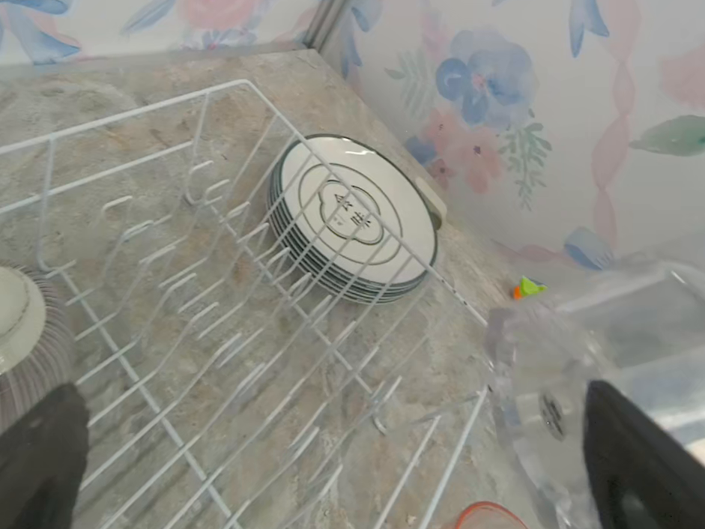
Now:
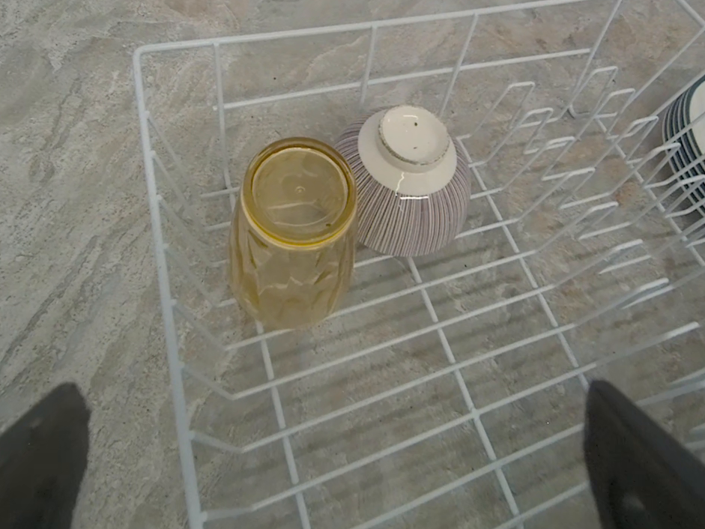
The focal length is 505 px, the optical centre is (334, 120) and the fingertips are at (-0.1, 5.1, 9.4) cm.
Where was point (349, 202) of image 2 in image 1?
out of view
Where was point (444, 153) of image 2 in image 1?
[24, 313]
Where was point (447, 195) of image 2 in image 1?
[35, 360]
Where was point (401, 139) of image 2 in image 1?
out of view
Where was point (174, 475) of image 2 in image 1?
out of view
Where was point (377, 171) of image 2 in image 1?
out of view
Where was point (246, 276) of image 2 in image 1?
out of view
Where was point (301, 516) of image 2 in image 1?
out of view
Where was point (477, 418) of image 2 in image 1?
out of view
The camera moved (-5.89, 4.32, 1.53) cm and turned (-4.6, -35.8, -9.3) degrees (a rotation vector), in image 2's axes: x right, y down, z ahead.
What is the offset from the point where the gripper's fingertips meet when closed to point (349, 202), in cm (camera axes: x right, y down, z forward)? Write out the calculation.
In image 1: out of view, so can't triangulate
Depth by eye ≈ 26.9 cm
Right of the camera ≈ 0.8 cm
Down from the camera ≈ 4.1 cm
Offset = (right, down, depth) - fingertips = (0.8, 4.1, 26.9) - (-0.1, 5.1, 9.4) = (0.9, -1.0, 17.5) cm
Between the fingers? no
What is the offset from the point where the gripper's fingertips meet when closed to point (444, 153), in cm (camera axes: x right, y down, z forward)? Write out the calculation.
In image 1: (24, 313)
Lens distortion: small
With the camera's turn undone = (24, 313) rotated by (4.6, 35.8, 9.3) degrees = (355, 221)
Parallax in x = 355 - 444 = -89 px
Pixels from centre = 355 - 334 = 21 px
Depth = (focal length · move right - pixels from centre · move ahead) / parallax = (505 · (-5.89) - 21 · 1.53) / (-89) = (-2974.45 - 32.13) / (-89) = -3006.58 / (-89) = 33.8 cm
Right of the camera = (x - centre x) · depth / focal length = (444 - 334) · 33.8 / 505 = 7.4 cm
Down from the camera = (y - centre y) · depth / focal length = (153 - 120) · 33.8 / 505 = 2.2 cm
Offset = (right, down, depth) - fingertips = (7.4, 2.2, 33.8) - (-0.1, 5.1, 9.4) = (7.5, -2.9, 24.4) cm
Between the fingers? no
